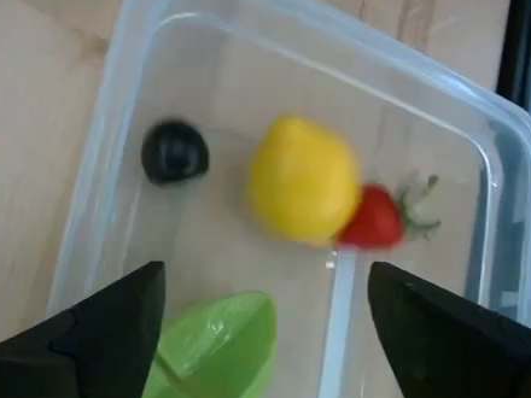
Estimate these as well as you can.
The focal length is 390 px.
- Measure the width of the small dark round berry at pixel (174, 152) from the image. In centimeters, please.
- 2.5cm
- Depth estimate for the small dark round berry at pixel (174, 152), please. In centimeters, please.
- 14.3cm
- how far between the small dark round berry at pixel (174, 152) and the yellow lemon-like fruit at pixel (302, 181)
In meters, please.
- 0.048m
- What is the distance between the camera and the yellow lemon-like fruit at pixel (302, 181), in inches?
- 5.7in
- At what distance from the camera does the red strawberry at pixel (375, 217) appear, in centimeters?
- 17.6cm
